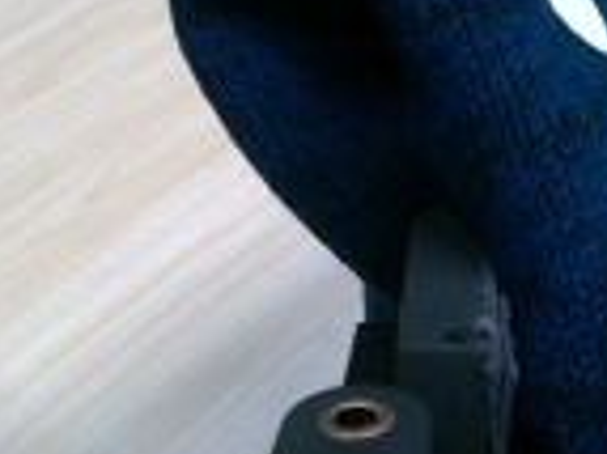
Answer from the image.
1. Which lies at the greater depth: pixel 443,154 or pixel 231,417?
pixel 231,417
2. Between pixel 116,129 and pixel 286,95, how far is it in inches?
12.3 in
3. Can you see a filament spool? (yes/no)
no
4. How far away from the viewer does the blue knit located at 477,91 sit in inches? If it isn't there, say 'none'.
3.5 in
